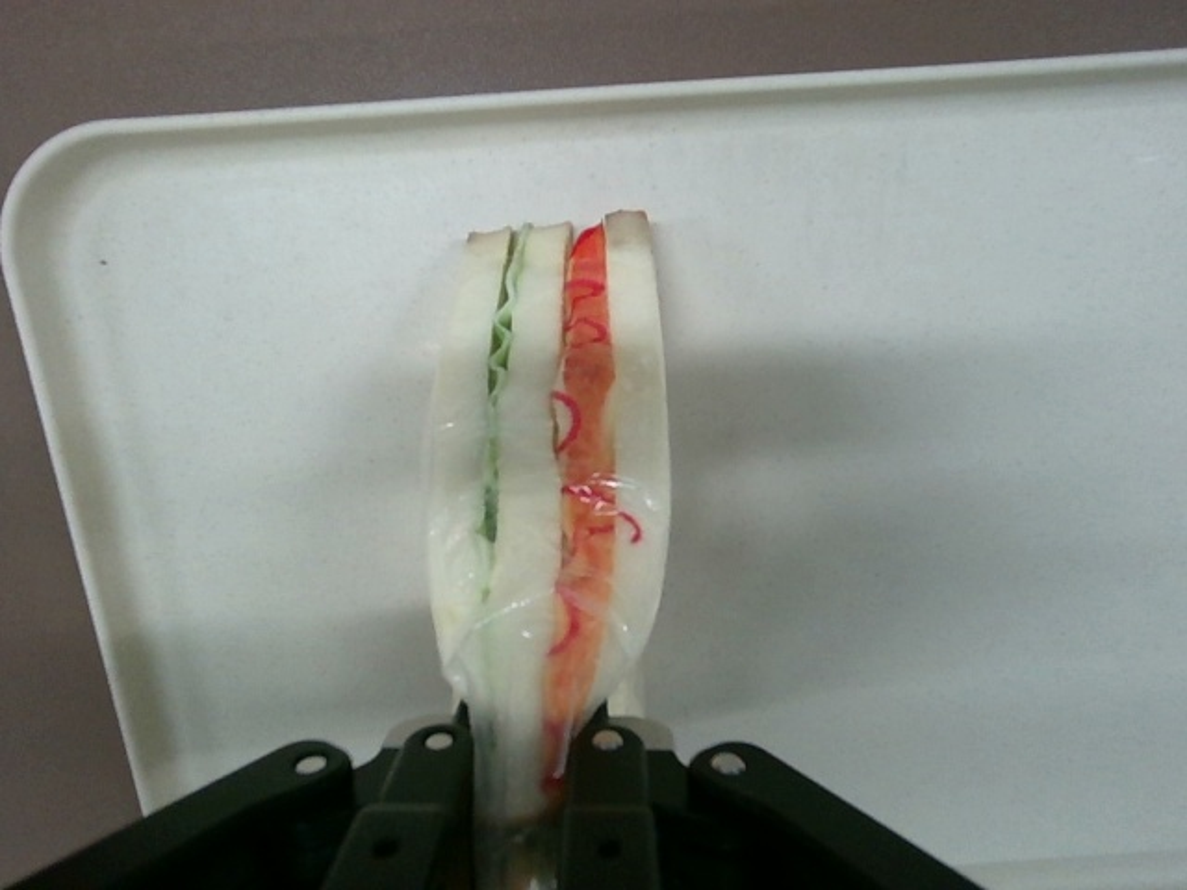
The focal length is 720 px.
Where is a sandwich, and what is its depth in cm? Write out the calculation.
Pixel: (542, 503)
Edges: (426, 522), (669, 518)
Span in the image = sqrt((669 - 426)**2 + (522 - 518)**2) = 243 px
Physical span ~ 4.7 cm
Distance = focal length * physical span / span in the image = 720 * 4.7 / 243 = 13.9 cm
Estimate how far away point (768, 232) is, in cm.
19.3
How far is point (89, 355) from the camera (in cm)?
19.6
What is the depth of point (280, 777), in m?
0.106
